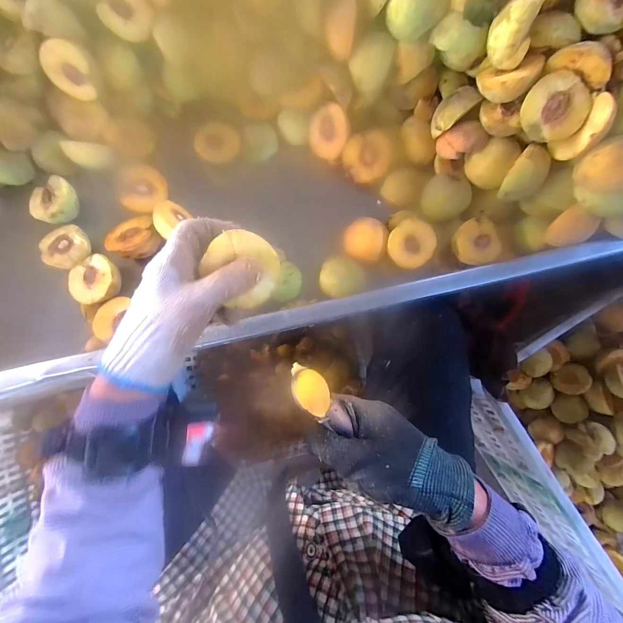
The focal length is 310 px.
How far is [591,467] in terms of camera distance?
554 millimetres

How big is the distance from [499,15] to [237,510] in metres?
0.62

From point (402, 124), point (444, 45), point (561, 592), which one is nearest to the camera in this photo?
point (561, 592)

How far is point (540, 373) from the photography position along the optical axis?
56.9 centimetres

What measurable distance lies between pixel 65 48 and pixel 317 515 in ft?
1.99

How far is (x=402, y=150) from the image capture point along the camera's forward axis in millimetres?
422

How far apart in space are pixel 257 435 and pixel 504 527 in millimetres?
466

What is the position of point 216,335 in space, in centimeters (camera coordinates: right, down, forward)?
(-11.2, 2.9, 36.5)

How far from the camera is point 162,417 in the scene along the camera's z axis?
243mm

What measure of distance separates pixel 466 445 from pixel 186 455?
0.33 m

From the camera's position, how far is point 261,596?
29.5 cm

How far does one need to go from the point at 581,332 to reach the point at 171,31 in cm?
80.8

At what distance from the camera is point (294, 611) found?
0.904 ft

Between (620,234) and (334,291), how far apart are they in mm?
339

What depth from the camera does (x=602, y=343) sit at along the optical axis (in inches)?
22.78

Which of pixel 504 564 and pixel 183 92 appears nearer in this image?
pixel 504 564

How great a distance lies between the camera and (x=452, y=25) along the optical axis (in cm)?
32.1

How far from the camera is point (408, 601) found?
273mm

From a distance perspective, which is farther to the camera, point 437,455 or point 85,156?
point 85,156

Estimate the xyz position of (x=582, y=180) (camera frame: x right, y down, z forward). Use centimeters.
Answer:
(29.5, -14.2, 33.8)

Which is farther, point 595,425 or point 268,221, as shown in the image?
point 595,425

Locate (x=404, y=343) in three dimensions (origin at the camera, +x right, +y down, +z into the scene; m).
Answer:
(0.113, 0.039, 0.378)

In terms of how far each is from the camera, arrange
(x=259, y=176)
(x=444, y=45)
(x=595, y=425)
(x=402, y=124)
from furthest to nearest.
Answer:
(x=595, y=425), (x=259, y=176), (x=402, y=124), (x=444, y=45)
